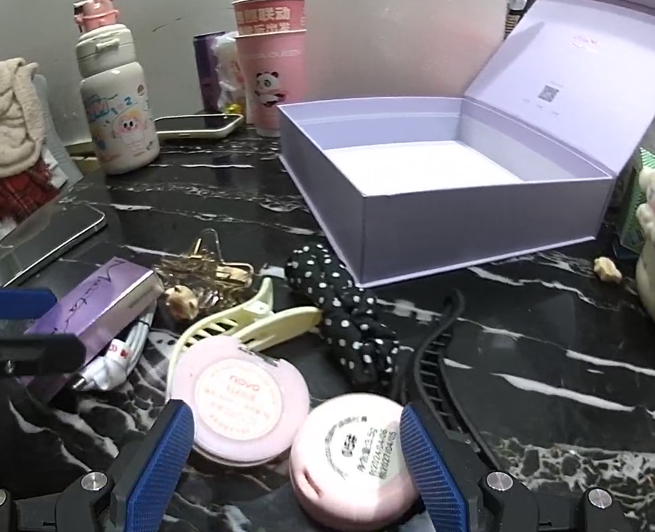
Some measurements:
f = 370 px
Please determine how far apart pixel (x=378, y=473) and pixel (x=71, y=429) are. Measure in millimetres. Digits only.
144
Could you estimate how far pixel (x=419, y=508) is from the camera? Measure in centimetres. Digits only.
11.4
